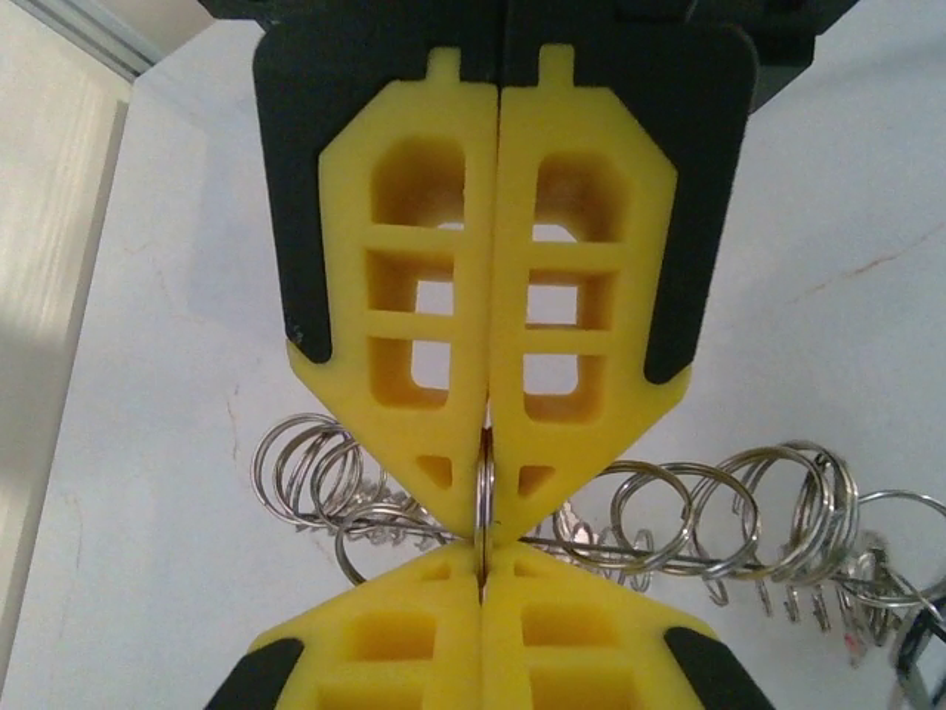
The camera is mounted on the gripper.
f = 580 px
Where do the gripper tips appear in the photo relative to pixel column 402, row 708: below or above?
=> above
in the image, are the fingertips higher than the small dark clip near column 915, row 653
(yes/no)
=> yes
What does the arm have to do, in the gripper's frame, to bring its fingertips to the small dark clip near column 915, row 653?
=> right by 137 mm, down by 91 mm, forward by 54 mm
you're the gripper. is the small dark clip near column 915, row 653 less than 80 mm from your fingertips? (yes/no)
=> no
